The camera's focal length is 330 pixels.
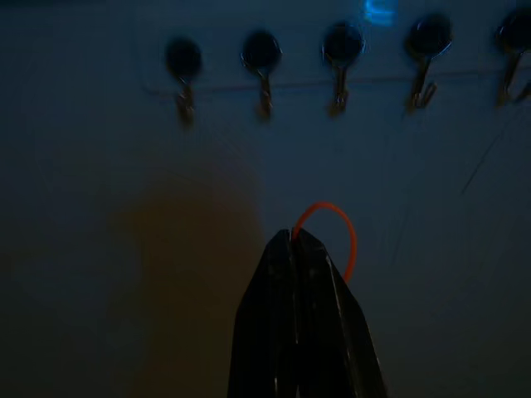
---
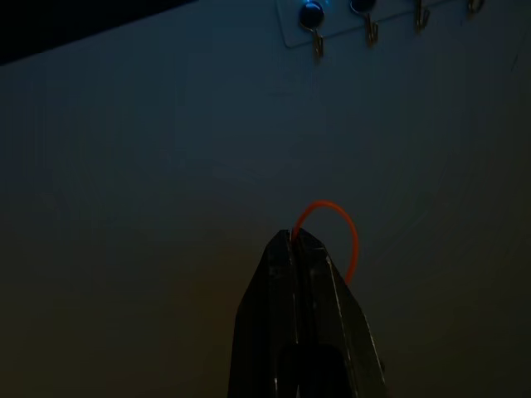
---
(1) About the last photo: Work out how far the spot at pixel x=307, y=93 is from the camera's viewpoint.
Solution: 288 mm.
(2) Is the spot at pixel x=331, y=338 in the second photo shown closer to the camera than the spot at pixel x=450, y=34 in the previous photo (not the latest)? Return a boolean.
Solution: True
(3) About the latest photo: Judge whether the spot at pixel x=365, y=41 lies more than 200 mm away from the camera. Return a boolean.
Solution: True
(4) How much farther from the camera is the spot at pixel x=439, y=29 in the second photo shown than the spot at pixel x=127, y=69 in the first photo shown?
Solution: 73 mm.
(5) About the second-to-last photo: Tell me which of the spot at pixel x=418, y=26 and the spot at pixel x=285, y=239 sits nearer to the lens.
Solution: The spot at pixel x=285, y=239.
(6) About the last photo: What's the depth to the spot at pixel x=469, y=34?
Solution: 269 mm.
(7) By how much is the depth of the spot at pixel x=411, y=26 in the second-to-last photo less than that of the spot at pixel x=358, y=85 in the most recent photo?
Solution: 107 mm.
